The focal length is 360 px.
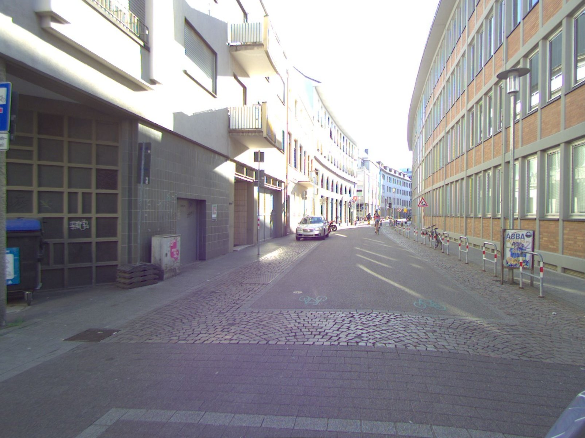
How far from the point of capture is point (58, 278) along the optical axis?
7.48m

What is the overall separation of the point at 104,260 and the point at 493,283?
8.68 m

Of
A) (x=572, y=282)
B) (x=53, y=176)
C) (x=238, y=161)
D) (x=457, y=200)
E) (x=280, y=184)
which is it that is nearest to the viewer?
(x=53, y=176)

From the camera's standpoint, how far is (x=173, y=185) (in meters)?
9.76

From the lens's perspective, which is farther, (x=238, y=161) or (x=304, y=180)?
(x=304, y=180)

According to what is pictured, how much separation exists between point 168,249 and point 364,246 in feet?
31.2

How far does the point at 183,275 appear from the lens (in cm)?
906

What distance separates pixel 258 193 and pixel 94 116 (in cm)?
1206

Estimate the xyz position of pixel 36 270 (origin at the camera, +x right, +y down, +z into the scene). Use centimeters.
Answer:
(-440, 85, 632)

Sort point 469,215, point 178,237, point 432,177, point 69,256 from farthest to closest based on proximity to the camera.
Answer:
point 432,177, point 469,215, point 178,237, point 69,256

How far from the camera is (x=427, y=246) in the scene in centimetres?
1673

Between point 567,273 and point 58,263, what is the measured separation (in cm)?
1178

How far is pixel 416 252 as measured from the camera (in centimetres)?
1427

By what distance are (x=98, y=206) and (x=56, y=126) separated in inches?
68.1

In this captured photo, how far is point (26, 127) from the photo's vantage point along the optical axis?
710 centimetres

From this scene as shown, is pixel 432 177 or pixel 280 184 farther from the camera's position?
pixel 432 177

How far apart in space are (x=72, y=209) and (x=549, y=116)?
12.6m

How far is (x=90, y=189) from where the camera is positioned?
773cm

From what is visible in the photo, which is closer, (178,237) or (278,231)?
(178,237)

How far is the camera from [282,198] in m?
24.0

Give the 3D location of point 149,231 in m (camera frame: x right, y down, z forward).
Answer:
(-3.37, 0.29, 8.64)

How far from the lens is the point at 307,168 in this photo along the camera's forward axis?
115ft

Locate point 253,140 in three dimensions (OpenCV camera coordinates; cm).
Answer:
(-155, -304, 1452)
